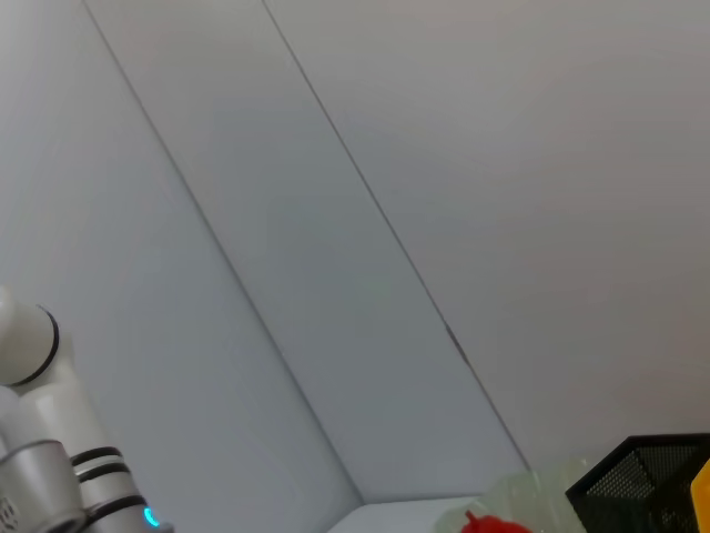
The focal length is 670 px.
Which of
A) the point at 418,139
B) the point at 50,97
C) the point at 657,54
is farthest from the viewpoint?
the point at 50,97

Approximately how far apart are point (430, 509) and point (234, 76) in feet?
2.035

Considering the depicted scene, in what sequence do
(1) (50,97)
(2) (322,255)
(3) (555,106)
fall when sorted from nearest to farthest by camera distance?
(3) (555,106)
(2) (322,255)
(1) (50,97)

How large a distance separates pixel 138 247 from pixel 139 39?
12.25 inches

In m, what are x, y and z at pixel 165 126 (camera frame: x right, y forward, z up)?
(-0.308, 1.059, 0.222)

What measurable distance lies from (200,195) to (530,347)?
609 mm

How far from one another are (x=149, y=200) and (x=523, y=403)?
2.128 ft

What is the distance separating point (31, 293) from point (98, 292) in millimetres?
85

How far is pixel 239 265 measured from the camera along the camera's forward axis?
1067 millimetres

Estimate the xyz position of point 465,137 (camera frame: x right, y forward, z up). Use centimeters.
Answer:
(9.7, 63.4, 12.3)

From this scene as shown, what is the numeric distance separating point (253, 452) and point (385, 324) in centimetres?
33.7

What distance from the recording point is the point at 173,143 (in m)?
1.063

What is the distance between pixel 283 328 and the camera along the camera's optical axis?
3.412 feet

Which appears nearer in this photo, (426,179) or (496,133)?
(496,133)

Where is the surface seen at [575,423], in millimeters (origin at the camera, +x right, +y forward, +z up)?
(213, 676, -155)

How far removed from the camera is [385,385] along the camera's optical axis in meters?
0.895

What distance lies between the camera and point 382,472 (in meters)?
0.993

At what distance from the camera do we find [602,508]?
1.339 feet

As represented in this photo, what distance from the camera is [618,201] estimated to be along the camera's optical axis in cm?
54.9

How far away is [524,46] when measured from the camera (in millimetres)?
556

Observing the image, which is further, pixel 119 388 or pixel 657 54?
pixel 119 388

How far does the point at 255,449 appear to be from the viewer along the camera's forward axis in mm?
1024

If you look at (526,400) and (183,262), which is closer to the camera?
(526,400)
